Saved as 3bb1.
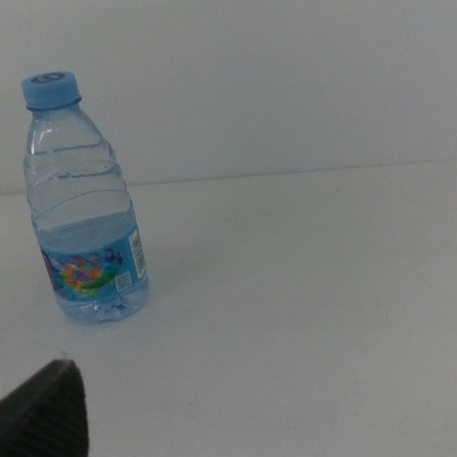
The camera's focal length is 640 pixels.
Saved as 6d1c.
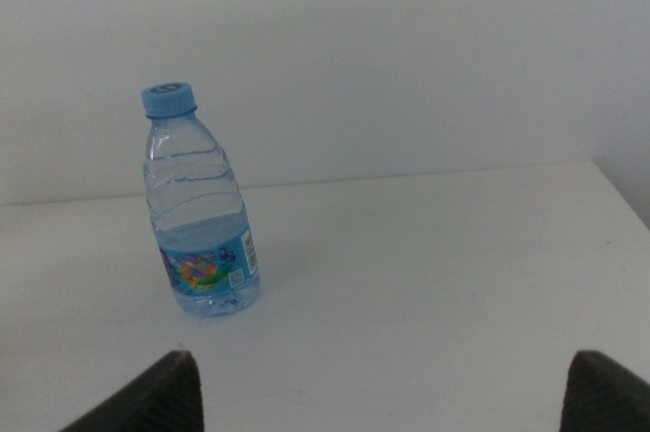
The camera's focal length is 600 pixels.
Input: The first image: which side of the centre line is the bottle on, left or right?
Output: left
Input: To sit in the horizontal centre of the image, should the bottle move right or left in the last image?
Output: right
